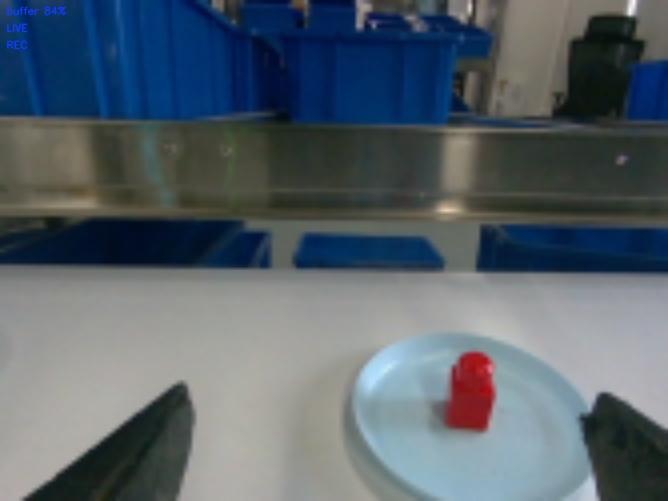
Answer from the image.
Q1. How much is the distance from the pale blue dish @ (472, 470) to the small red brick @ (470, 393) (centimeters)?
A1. about 5.3 centimetres

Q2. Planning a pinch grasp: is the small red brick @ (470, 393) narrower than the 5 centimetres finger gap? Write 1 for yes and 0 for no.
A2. 1

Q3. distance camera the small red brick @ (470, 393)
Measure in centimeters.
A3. about 34.5 centimetres

